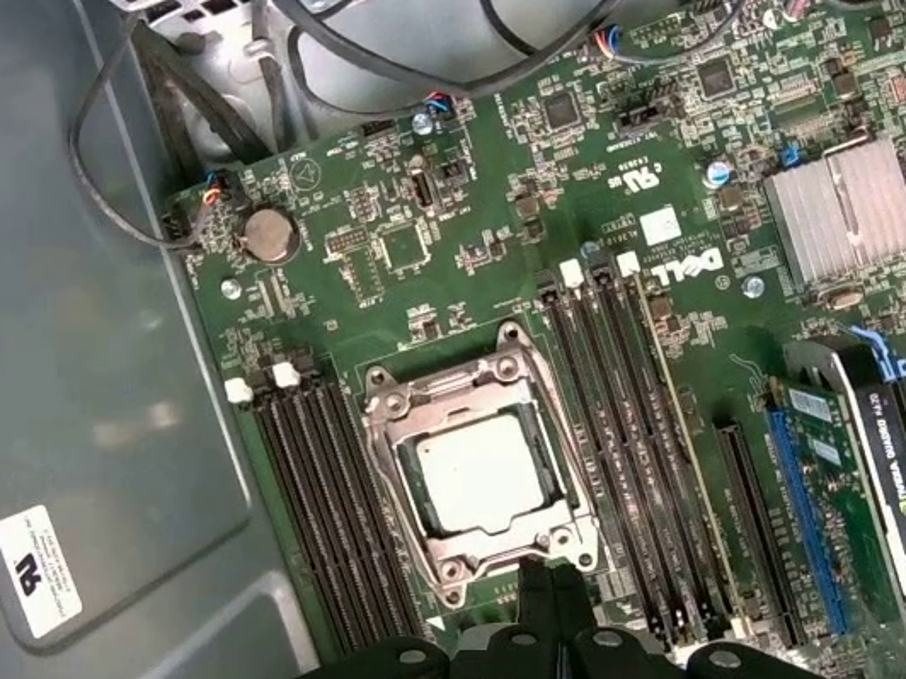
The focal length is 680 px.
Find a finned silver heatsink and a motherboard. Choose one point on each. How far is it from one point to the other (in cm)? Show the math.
Finned silver heatsink: at (842, 206), depth ≈ 24.6 cm
Motherboard: at (678, 332), depth ≈ 26.4 cm
Gap in the image plane ≈ 7.2 cm
Depth gap = 26.4 − 24.6 = 1.8 cm
Distance = √(gap in the image plane² + depth gap²) = √(7.2² + 1.8²) = 7.4 cm
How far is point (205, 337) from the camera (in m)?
0.280
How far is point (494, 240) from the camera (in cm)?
26.7
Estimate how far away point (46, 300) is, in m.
0.204
